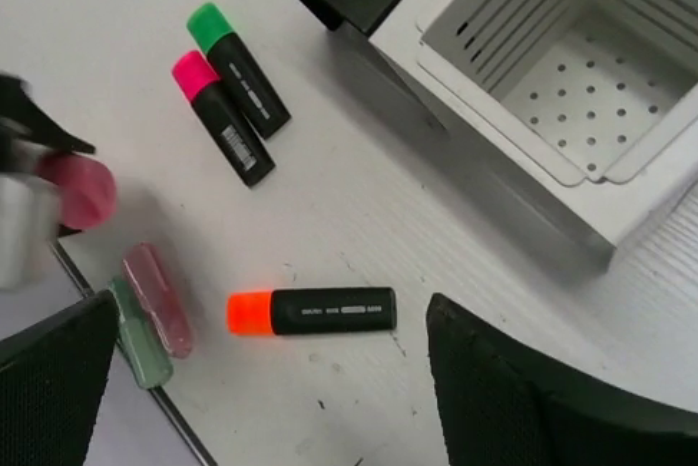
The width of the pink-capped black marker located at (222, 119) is twenty-four millimetres.
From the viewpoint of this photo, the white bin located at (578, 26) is two hundred sixty-one millimetres away.
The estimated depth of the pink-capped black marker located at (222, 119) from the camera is three hundred sixty-seven millimetres.
